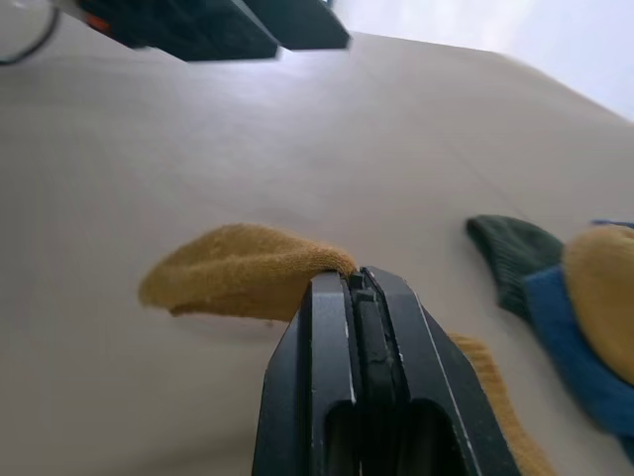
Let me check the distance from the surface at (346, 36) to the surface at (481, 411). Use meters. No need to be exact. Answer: around 0.17 meters
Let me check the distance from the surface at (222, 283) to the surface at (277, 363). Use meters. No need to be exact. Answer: around 0.04 meters
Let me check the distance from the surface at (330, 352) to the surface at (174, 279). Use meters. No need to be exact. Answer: around 0.06 meters
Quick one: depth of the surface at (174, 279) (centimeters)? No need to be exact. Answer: around 11 centimeters
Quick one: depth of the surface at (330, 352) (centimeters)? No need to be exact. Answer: around 6 centimeters
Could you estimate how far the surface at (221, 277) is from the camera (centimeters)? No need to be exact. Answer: around 10 centimeters
